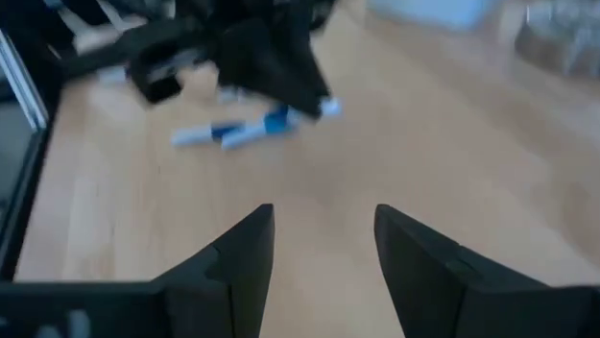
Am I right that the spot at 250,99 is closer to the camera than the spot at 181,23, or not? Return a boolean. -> false
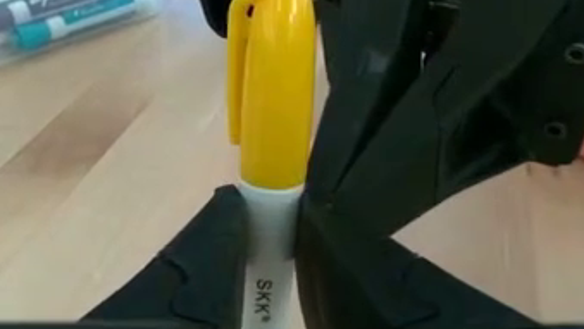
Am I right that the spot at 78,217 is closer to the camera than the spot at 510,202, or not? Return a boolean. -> true
